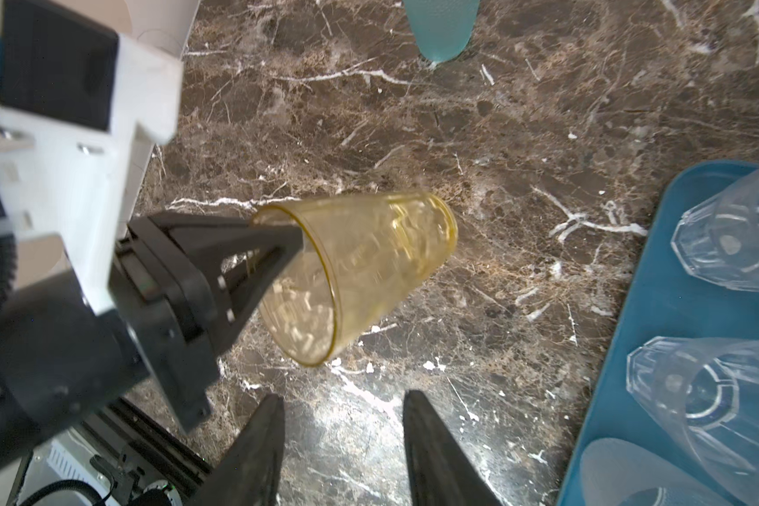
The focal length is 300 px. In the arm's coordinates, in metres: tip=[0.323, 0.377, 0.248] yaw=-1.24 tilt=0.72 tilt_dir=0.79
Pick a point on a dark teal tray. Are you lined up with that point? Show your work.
Dark teal tray: at (628, 307)
Spot straight below the gripper: (425, 331)
Offset right in the picture: about 0.166 m
Offset up in the picture: about 0.027 m
Picture right, in the arm's axes = (cos(yaw), sin(yaw)) = (cos(-1.24), sin(-1.24)) = (0.325, -0.946)
Picture up, in the arm's axes = (-sin(yaw), cos(yaw)) = (0.946, 0.325)
Move = offset right * picture right + offset up * picture up = 0.166 * (0.325, -0.946) + 0.027 * (0.946, 0.325) = (0.079, -0.148) m
Goal = tip + move = (0.323, 0.377) + (0.079, -0.148) = (0.402, 0.229) m
Length of the move = sqrt(0.079^2 + (-0.148)^2) = 0.168 m
Lined up (within 0.02 m)? 0.168 >= 0.02, so no
